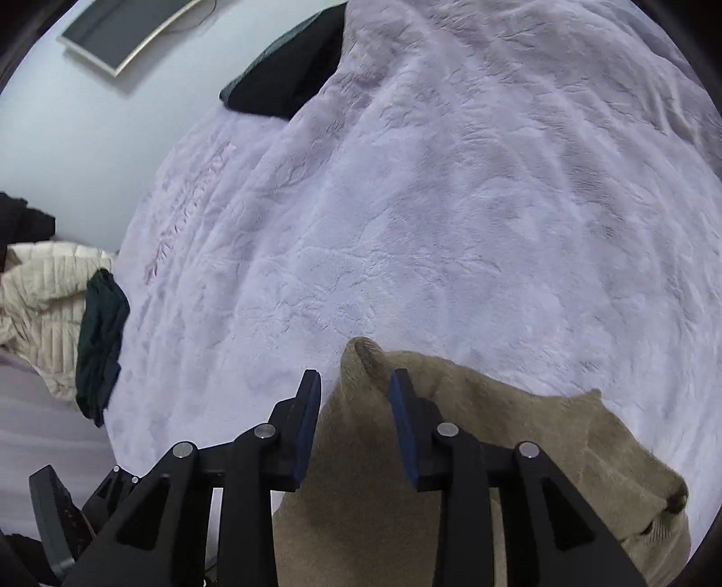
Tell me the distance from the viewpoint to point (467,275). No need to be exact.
approximately 16 cm
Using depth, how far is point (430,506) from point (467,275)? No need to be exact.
approximately 14 cm
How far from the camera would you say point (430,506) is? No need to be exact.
approximately 12 cm
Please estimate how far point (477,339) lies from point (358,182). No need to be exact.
approximately 14 cm
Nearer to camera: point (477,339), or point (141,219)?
point (477,339)
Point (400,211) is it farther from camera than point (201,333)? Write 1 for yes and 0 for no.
0
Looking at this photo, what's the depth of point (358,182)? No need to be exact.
approximately 19 cm
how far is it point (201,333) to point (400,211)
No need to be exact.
approximately 20 cm
